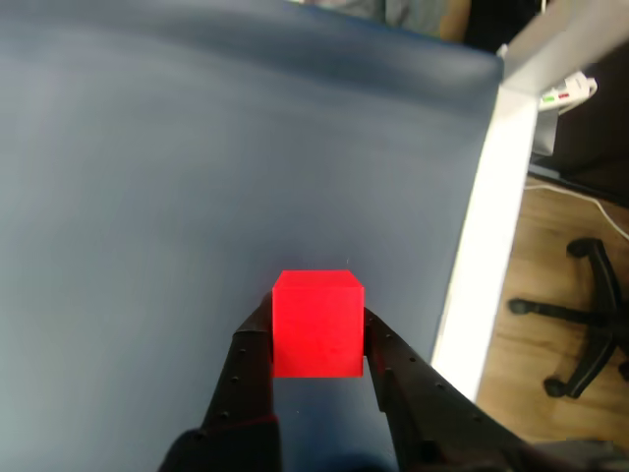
Q1. How far does the camera sit from the point at 229,47, in centimeters?
A1. About 17.0 cm from the camera.

Q2. Along the viewing direction, how far away is the point at 441,174, in centimeters?
A2. Somewhere near 17.3 cm.

Q3. Please estimate how far the point at 441,174 lies from the point at 115,258. Report lengths in centimeters.
A3. It comes to 23.9 cm.

Q4. Find the distance between the point at 306,104 and the camera. Report lengths in centimeters.
A4. Roughly 17.1 cm from the viewpoint.

Q5. How far is it from the point at 95,349 over to the point at 306,104, in centimeters?
A5. About 22.8 cm.

Q6. What's the z-distance of the point at 95,349 from the camera, in centimeters?
A6. Around 17.0 cm.

